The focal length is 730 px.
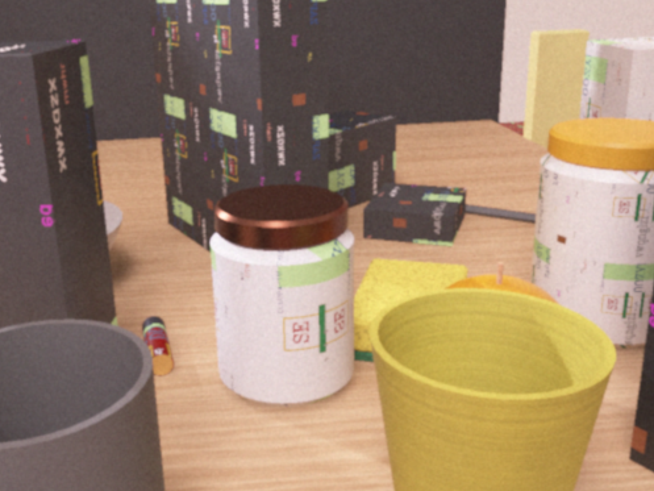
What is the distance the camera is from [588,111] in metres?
0.533

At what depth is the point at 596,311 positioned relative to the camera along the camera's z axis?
1.404ft

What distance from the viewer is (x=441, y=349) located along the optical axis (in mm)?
310

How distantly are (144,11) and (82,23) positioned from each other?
0.275 ft

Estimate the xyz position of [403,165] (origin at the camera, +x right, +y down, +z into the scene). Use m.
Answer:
(0.086, -0.091, 0.839)

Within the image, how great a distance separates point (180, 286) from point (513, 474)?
32.5 cm

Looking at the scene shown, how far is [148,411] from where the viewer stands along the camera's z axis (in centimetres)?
23.0

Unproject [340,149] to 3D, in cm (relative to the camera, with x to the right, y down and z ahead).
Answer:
(1.1, -8.6, 65.9)

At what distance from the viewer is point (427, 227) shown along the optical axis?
0.593m

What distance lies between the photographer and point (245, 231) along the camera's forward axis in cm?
34.6

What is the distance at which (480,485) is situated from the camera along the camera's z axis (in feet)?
0.819

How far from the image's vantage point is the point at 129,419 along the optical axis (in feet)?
0.716

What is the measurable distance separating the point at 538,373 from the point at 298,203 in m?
0.139

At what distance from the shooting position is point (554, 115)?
165.3 cm

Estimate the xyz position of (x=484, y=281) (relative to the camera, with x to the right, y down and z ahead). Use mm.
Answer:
(74, 17, 358)
